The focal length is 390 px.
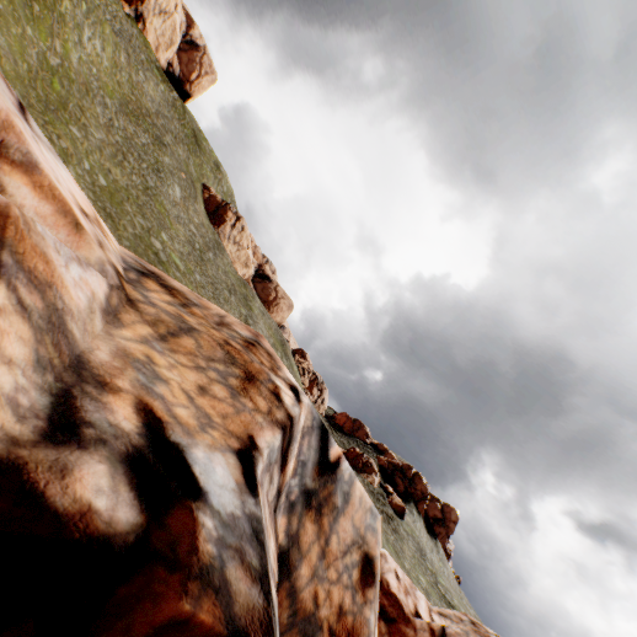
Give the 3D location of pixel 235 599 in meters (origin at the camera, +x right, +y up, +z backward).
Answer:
(-0.59, -1.97, -2.61)

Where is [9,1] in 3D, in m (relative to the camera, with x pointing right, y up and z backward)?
(-18.28, 18.55, -24.49)

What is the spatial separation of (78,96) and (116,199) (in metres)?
9.16

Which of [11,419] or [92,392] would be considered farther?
[92,392]

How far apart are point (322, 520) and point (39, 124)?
28086 mm

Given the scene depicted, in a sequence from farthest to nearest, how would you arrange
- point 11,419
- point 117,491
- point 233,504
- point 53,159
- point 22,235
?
point 53,159, point 233,504, point 22,235, point 117,491, point 11,419

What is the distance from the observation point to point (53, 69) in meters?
28.5

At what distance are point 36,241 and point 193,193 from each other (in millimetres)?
57885

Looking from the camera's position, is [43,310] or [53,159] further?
[53,159]

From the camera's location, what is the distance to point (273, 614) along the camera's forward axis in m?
2.94

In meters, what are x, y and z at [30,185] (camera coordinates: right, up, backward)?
(-2.58, 1.18, -3.59)

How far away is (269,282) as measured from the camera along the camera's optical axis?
69583mm

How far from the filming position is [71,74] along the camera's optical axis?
3118cm

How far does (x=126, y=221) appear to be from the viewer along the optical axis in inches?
1148

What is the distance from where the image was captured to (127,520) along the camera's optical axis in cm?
234

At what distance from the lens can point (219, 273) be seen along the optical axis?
47.4m

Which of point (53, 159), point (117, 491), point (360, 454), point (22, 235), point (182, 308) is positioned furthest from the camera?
point (360, 454)

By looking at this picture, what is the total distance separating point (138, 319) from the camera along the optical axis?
4225 mm

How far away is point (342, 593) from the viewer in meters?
5.75

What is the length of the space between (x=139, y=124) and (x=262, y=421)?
5132cm

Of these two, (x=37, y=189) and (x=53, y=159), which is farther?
(x=53, y=159)

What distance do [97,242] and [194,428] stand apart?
2.37 metres

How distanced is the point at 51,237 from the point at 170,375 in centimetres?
154
